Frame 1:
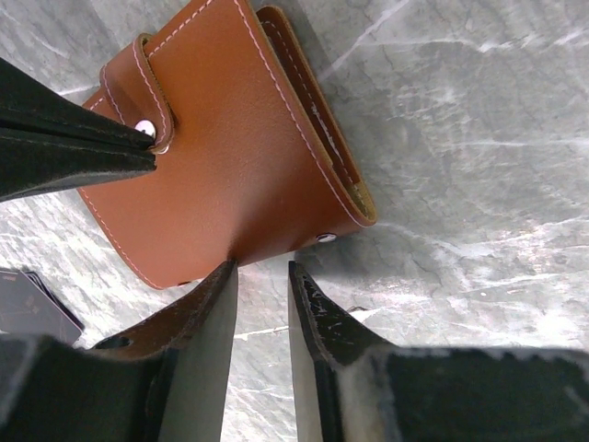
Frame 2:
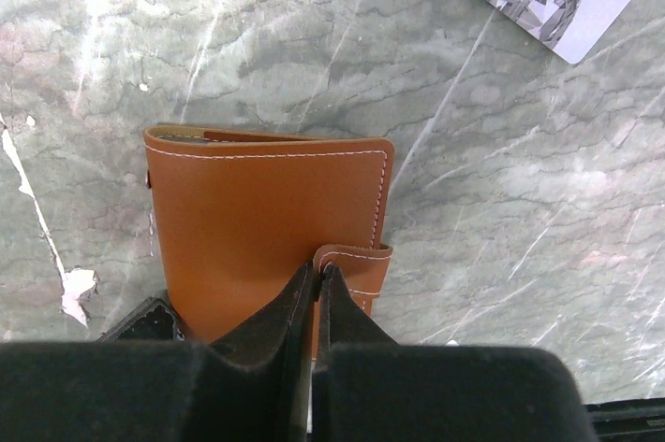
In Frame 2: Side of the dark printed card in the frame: right.
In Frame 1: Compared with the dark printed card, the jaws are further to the right in the image.
